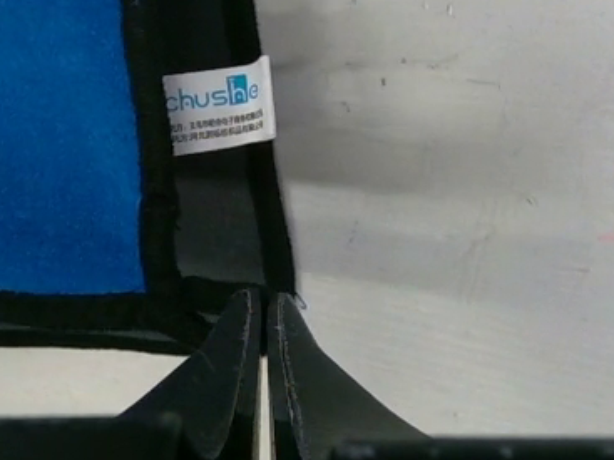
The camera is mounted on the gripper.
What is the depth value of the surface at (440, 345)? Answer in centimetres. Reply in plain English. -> That's 21.9 centimetres.
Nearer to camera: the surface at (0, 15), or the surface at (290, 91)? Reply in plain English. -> It looks like the surface at (0, 15) is nearer.
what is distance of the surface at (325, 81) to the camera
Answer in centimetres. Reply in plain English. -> 19.6 centimetres from the camera.
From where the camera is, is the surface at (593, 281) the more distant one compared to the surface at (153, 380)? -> No
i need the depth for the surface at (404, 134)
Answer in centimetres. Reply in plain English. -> Its depth is about 19.5 centimetres.
